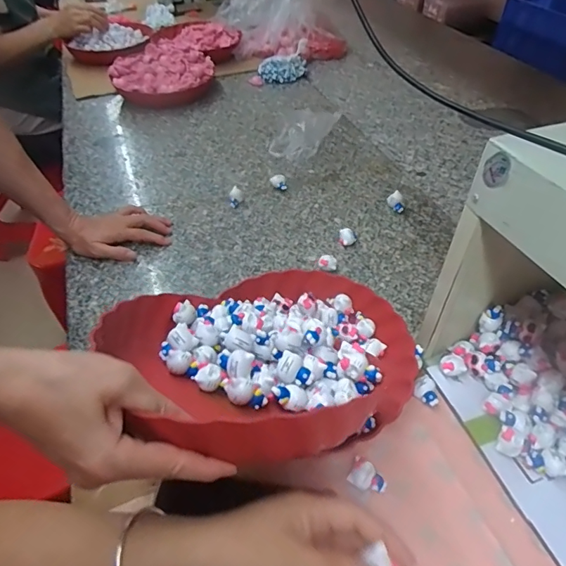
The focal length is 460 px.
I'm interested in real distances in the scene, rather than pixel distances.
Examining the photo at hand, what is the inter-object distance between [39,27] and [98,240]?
2.718 feet

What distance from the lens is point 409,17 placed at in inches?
55.72

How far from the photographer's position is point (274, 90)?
1088 millimetres

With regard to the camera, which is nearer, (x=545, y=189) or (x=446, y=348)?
(x=545, y=189)

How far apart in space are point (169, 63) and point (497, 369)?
3.167ft

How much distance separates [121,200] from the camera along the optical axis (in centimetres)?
78.1

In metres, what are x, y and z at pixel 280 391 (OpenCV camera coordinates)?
(-0.002, 0.088, 0.378)

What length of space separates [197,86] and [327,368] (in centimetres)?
82.0

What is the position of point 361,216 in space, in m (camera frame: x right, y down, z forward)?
(0.130, -0.110, 0.751)

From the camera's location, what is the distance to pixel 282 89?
3.570ft

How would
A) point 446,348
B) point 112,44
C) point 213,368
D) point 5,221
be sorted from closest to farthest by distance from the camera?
point 213,368, point 446,348, point 112,44, point 5,221

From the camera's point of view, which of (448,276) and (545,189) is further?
(448,276)

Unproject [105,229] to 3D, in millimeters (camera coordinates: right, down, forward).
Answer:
(-267, -81, 677)

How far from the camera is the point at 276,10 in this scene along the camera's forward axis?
45.12 inches

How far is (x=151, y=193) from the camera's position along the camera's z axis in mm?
786

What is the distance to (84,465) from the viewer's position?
9.66 inches

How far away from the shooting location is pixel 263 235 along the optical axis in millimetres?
714

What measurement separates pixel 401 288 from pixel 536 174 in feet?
1.09

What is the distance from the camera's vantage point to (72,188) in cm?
78.1

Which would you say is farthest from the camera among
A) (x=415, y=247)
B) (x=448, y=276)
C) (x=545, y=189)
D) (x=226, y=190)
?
(x=226, y=190)

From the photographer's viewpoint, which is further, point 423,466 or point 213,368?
point 423,466

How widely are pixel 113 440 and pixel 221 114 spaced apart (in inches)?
35.20

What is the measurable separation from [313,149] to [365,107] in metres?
0.28
